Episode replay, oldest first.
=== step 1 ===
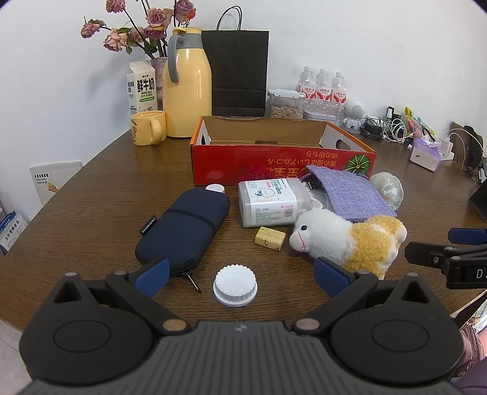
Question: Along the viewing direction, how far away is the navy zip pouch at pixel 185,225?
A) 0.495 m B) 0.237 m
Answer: B) 0.237 m

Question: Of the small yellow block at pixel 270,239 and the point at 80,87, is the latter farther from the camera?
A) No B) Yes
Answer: B) Yes

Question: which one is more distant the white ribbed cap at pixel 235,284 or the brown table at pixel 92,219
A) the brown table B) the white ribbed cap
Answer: A) the brown table

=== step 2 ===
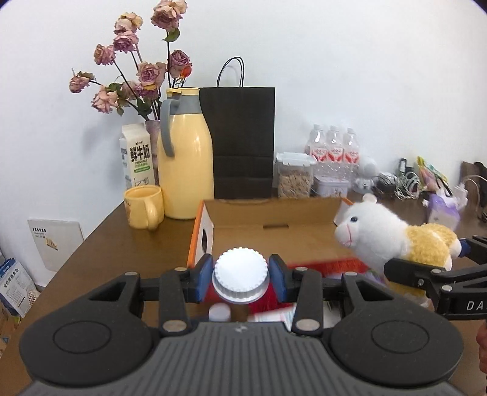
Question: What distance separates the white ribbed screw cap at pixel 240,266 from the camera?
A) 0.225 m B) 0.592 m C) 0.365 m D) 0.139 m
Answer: D) 0.139 m

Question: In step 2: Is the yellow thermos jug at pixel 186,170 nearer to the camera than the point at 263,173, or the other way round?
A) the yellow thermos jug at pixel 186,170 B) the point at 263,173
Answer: A) the yellow thermos jug at pixel 186,170

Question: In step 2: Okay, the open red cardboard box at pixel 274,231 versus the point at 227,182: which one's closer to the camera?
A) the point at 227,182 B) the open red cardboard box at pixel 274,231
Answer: B) the open red cardboard box at pixel 274,231

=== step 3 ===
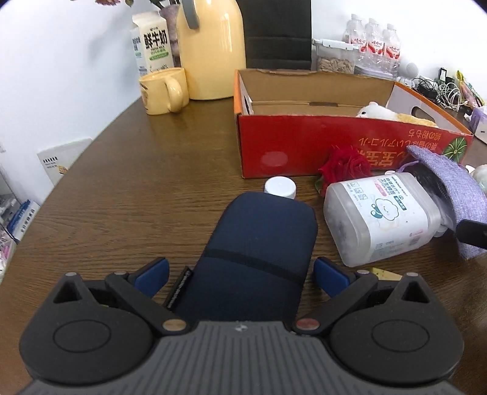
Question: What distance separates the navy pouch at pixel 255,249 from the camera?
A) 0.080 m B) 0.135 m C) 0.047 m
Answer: B) 0.135 m

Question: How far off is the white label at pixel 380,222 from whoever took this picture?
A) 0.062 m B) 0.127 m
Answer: B) 0.127 m

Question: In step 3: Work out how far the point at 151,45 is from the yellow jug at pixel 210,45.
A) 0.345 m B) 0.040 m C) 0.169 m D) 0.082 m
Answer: C) 0.169 m

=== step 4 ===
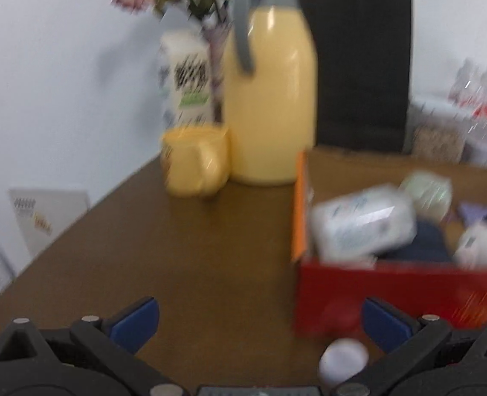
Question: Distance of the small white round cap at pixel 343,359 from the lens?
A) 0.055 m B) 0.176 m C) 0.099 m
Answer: B) 0.176 m

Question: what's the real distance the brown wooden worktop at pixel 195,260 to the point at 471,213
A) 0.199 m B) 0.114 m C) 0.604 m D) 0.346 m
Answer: D) 0.346 m

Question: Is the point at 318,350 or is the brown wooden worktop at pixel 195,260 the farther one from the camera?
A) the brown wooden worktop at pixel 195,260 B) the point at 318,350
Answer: A) the brown wooden worktop at pixel 195,260

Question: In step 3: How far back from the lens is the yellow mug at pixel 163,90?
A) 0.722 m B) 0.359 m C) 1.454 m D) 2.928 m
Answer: B) 0.359 m

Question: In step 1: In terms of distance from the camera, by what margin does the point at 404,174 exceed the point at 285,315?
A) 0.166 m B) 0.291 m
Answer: B) 0.291 m

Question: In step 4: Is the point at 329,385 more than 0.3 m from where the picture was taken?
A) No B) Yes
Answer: A) No

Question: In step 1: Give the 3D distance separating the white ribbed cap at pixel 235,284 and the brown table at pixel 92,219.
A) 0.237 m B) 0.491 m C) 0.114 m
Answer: A) 0.237 m

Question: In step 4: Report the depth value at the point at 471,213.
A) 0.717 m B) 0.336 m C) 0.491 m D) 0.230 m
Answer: B) 0.336 m

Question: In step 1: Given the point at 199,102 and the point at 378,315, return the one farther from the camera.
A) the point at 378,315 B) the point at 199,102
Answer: B) the point at 199,102

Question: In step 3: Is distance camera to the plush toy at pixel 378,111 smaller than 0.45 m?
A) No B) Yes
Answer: B) Yes

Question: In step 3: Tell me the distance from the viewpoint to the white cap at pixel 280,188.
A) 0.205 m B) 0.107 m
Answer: A) 0.205 m

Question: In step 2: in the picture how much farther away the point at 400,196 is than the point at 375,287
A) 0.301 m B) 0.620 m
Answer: B) 0.620 m

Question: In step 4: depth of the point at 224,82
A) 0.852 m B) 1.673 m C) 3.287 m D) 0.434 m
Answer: D) 0.434 m

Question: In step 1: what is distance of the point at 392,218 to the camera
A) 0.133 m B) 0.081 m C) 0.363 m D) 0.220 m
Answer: D) 0.220 m

